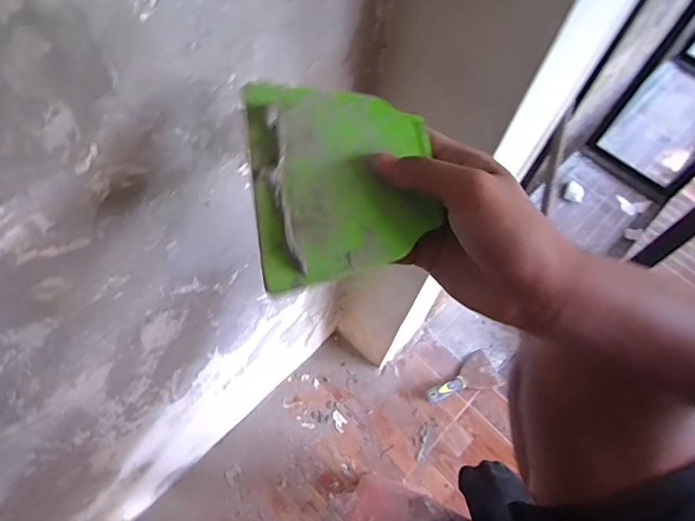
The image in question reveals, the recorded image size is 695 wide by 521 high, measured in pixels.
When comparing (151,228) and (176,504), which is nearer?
(151,228)

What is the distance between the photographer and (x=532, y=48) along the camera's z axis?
370mm

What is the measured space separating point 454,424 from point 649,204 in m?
0.950

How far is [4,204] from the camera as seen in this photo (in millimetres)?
269

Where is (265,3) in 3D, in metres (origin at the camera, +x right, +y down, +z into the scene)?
(-0.055, -0.172, 0.317)

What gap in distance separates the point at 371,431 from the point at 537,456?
28.98 inches

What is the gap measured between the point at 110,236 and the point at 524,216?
0.290 meters

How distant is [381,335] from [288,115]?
2.907 ft

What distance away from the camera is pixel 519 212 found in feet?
0.818

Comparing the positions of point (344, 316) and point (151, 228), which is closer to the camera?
point (151, 228)

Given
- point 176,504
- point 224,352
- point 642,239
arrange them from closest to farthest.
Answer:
point 224,352
point 176,504
point 642,239

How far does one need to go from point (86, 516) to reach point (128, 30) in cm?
78.2

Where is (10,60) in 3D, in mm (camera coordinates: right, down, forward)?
(-159, -95, 219)

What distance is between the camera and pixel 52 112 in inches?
9.97

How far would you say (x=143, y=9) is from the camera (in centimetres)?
25.2

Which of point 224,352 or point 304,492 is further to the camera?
point 304,492

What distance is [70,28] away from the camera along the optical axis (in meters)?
0.230

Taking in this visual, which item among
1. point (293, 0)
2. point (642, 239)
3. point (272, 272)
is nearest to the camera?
point (272, 272)

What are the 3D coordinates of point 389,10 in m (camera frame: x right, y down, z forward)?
(0.036, -0.222, 0.424)

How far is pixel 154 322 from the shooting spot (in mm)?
497

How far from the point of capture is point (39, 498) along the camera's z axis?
592 mm

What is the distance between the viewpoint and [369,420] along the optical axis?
1.138 meters

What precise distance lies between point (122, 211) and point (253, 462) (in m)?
0.878
